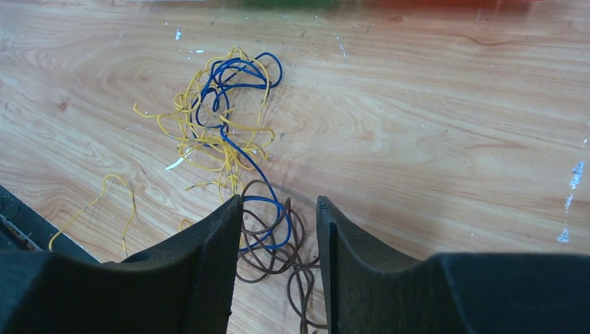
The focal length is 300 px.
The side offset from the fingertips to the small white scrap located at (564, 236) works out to 6in right.
